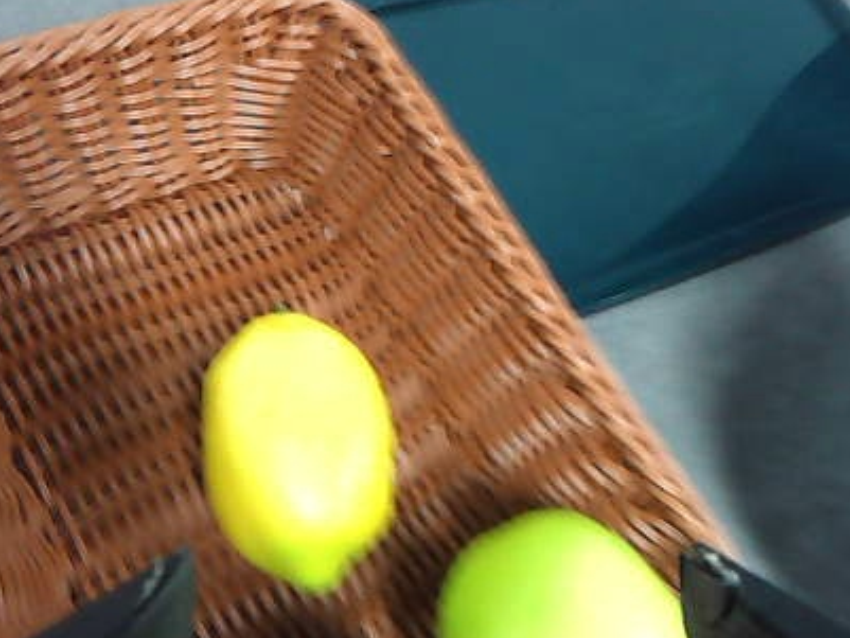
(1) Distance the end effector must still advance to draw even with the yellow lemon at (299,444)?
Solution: around 12.6 cm
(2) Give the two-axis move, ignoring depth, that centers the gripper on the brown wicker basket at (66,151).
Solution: 12.2 cm to the left, then 3.3 cm up
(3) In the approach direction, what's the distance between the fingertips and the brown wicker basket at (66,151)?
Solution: around 20.5 cm
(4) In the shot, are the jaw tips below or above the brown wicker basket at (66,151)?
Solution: below
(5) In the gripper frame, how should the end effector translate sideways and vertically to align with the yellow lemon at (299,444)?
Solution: 3.9 cm to the left, then 3.6 cm down
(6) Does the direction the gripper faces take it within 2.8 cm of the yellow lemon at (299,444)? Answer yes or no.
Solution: no
